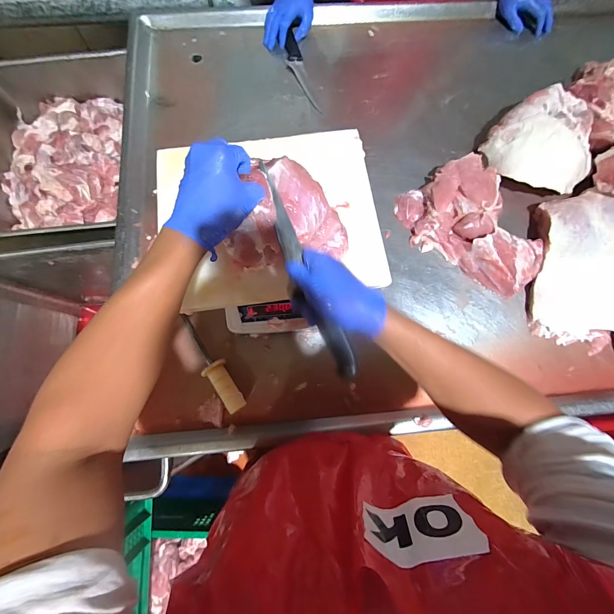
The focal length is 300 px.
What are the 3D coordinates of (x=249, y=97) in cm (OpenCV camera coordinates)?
(-15.3, -56.2, 80.9)

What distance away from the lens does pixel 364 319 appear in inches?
13.10

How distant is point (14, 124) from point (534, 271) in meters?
1.737

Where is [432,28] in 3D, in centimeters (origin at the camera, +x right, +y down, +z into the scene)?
(38.0, -84.3, 91.3)

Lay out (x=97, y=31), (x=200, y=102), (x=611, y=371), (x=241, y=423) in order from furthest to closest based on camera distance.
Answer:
(x=97, y=31) → (x=200, y=102) → (x=611, y=371) → (x=241, y=423)

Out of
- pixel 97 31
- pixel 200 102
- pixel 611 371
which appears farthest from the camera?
pixel 97 31

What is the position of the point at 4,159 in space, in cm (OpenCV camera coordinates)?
(-105.4, -51.6, 105.1)

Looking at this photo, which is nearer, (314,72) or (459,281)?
(459,281)

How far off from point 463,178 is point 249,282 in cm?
54.4

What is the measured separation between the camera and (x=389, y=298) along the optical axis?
0.672 m

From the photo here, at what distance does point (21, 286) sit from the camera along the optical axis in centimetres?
101.6

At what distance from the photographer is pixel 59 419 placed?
8.87 inches

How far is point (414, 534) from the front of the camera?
8.66 inches

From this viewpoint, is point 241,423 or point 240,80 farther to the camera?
point 240,80

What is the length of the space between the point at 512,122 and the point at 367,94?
0.574 meters

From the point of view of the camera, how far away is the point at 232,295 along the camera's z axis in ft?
1.624

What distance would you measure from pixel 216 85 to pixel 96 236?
0.593 m

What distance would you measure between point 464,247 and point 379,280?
295mm

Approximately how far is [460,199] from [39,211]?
4.056 ft

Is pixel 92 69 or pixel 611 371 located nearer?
pixel 611 371

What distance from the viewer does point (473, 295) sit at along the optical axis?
2.217 feet

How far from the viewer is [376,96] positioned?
3.494 ft

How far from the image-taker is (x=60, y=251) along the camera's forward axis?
88.0cm
